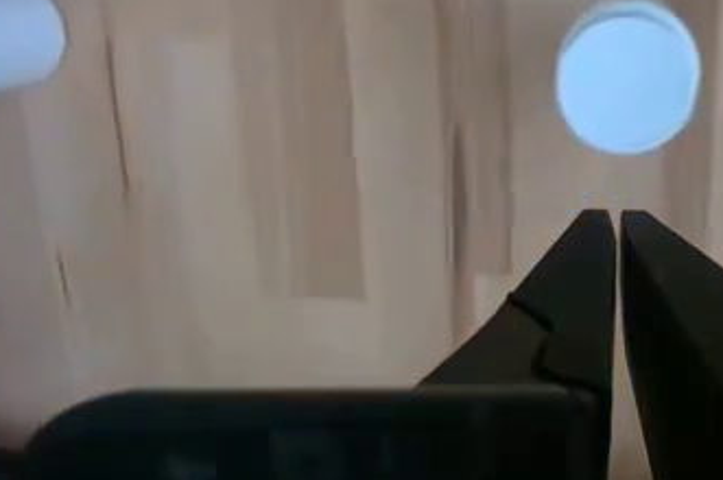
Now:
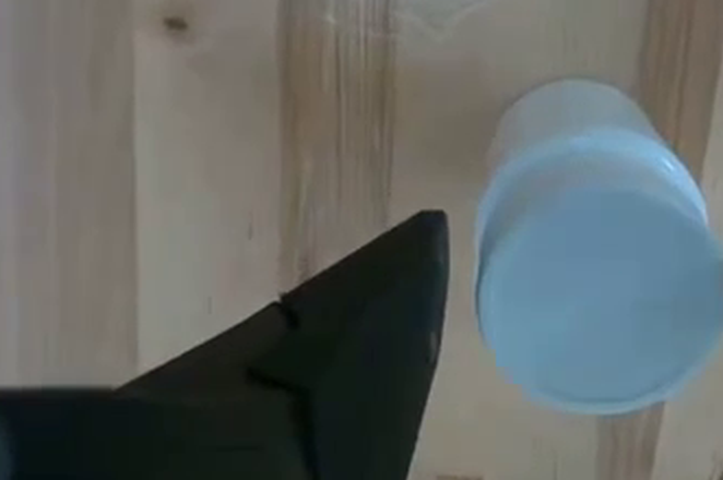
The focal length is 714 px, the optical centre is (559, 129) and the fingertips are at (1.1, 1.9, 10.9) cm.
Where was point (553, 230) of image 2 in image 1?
[595, 49]
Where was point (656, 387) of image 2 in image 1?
[662, 136]
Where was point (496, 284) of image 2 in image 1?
[566, 84]
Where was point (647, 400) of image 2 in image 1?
[657, 142]
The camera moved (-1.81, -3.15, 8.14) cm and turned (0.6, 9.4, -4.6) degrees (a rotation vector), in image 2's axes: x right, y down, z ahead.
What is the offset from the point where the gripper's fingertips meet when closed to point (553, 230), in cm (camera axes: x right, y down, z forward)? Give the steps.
In image 1: (595, 49)
Lens distortion: small
Without the rotation = (595, 49) rotated by (-0.6, -9.4, 4.6) degrees = (484, 55)
Disparity in y = 55 - 230 = -175 px
Pixels from centre = 55 - 129 = -74 px
Depth = (focal length · move down - pixels from centre · move ahead) / disparity = (714 · (-3.15) - (-74) · 8.14) / (-175) = (-2249.1 - (-602.36)) / (-175) = -1646.74 / (-175) = 9.4 cm
Right of the camera = (x - centre x) · depth / focal length = (553 - 559) · 9.4 / 714 = -0.1 cm
Down from the camera = (y - centre y) · depth / focal length = (230 - 129) · 9.4 / 714 = 1.3 cm
From the fingertips = (right, down, depth) - fingertips = (-0.1, 1.3, 9.4) - (1.1, 1.9, 10.9) = (-1.2, -0.6, -1.5) cm
Would the fingertips close on that exact spot? maybe
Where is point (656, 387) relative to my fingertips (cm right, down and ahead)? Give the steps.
In image 1: (662, 136)
Lens distortion: small
Without the rotation = (662, 136) rotated by (-0.6, -9.4, 4.6) degrees = (543, 147)
Disparity in y = 147 - 387 = -240 px
Pixels from centre = 147 - 129 = 18 px
Depth = (focal length · move down - pixels from centre · move ahead) / disparity = (714 · (-3.15) - 18 · 8.14) / (-240) = (-2249.1 - 146.52) / (-240) = -2395.62 / (-240) = 10.0 cm
Right of the camera = (x - centre x) · depth / focal length = (656 - 559) · 10.0 / 714 = 1.4 cm
Down from the camera = (y - centre y) · depth / focal length = (387 - 129) · 10.0 / 714 = 3.6 cm
From the fingertips = (right, down, depth) - fingertips = (1.4, 3.6, 10.0) - (1.1, 1.9, 10.9) = (0.3, 1.7, -0.9) cm
Would the fingertips close on that exact spot? maybe
